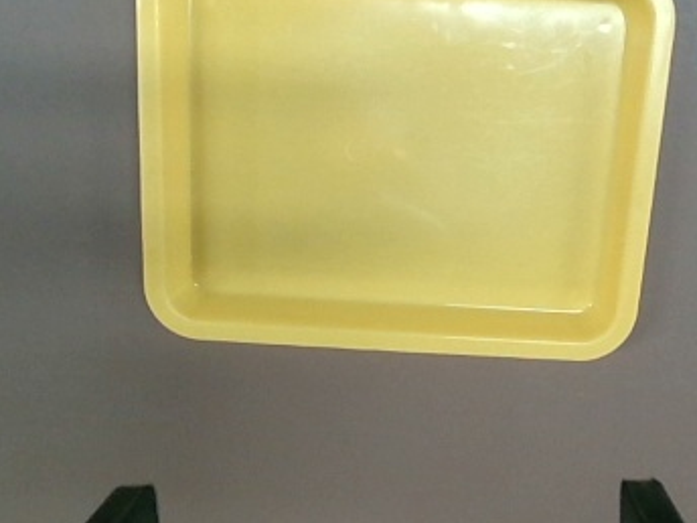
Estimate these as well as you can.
Q: Give the depth of the spot at column 136, row 260 relative to the camera. (Unit: cm)
A: 57cm
Q: Compute the depth of the spot at column 98, row 163 in camera coordinates. (Unit: cm)
A: 55cm
Q: The spot at column 349, row 9 vs the spot at column 11, row 461: is the first one farther from the camera? (yes/no)
A: no
Q: If you measured straight from the spot at column 118, row 507 to the spot at column 47, row 367 with a ruler, what would you get in cm?
A: 49cm
Q: how far away is the spot at column 118, row 507 from the camera in this shot
(Unit: cm)
A: 15cm
Q: Let me know the depth of the spot at column 311, row 266. (Unit: cm)
A: 56cm
Q: Let me know the depth of the spot at column 47, row 367. (Unit: cm)
A: 60cm
